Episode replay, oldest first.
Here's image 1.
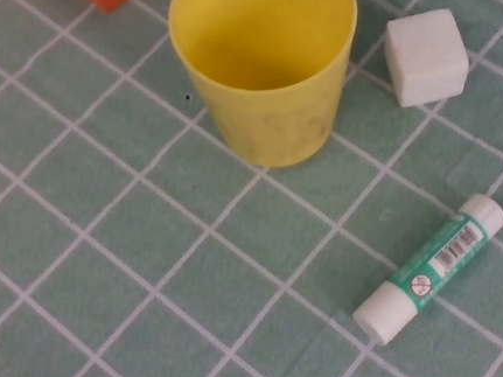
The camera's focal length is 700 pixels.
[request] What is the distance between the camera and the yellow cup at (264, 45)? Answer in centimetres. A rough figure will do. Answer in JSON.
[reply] {"estimate_cm": 40}
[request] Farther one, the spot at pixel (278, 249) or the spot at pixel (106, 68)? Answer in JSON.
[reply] {"estimate": "spot at pixel (106, 68)"}
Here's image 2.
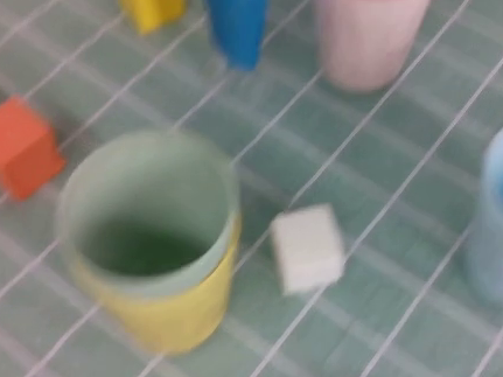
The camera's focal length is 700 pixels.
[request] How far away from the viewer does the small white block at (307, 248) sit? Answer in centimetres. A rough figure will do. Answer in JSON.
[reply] {"estimate_cm": 43}
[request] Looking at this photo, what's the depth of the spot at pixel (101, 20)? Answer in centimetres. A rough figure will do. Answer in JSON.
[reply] {"estimate_cm": 58}
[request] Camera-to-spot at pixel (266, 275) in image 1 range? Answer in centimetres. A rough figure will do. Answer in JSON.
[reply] {"estimate_cm": 38}
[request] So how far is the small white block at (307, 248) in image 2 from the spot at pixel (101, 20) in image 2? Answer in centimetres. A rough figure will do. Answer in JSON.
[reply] {"estimate_cm": 27}
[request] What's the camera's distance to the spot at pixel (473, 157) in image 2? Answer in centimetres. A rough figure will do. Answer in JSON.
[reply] {"estimate_cm": 50}
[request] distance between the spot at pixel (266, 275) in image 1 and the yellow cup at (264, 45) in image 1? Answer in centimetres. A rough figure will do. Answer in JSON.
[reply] {"estimate_cm": 13}
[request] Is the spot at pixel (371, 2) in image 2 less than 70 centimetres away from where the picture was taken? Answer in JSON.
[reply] {"estimate": true}
